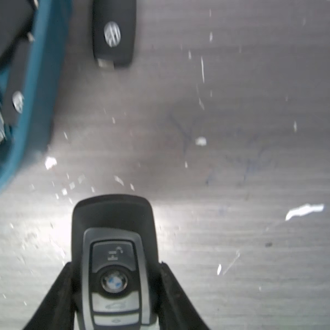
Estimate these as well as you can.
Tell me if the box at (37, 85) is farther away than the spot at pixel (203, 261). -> No
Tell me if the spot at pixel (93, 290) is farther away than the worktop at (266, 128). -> No
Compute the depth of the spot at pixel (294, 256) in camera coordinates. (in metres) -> 0.202 metres
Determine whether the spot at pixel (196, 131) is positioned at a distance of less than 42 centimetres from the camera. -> Yes
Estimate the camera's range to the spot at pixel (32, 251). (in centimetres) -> 15.5 centimetres
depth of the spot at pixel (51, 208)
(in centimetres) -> 15.4 centimetres
